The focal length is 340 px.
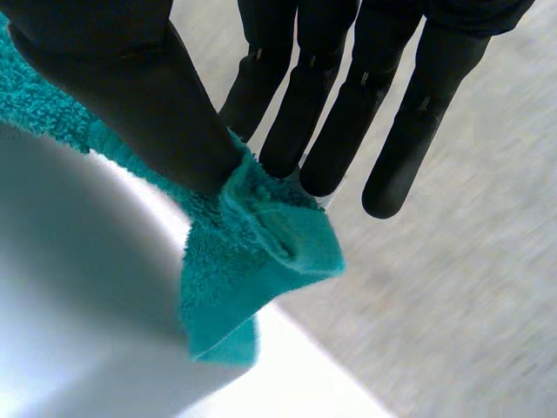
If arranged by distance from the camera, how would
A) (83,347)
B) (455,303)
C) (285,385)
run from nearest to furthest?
(83,347)
(285,385)
(455,303)

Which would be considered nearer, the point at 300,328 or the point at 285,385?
the point at 285,385

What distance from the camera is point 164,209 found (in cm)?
60.7

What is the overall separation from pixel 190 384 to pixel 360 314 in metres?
0.328

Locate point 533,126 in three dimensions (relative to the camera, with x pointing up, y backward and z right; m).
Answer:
(0.118, -0.504, 0.383)

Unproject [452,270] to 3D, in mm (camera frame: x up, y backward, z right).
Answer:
(-100, -532, 276)

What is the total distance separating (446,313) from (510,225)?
16.4 centimetres

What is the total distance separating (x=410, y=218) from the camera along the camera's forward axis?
1.784ft

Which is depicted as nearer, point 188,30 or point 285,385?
point 285,385

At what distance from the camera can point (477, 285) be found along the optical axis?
525 mm

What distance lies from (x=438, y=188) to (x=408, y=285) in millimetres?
160

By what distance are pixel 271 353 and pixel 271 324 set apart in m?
0.079

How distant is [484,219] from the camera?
1.709 ft

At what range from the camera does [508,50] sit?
0.509 m

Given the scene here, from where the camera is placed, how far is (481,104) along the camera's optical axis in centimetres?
51.8

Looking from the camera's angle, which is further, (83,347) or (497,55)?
(497,55)

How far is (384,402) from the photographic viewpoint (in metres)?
0.557

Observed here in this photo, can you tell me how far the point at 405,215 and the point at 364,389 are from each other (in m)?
0.296

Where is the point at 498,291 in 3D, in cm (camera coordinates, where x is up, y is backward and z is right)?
(-13.0, -51.9, 34.0)

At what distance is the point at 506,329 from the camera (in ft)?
1.697

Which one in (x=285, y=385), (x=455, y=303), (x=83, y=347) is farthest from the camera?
(x=455, y=303)

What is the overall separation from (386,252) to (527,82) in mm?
327

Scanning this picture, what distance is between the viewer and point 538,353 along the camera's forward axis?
50.9 cm
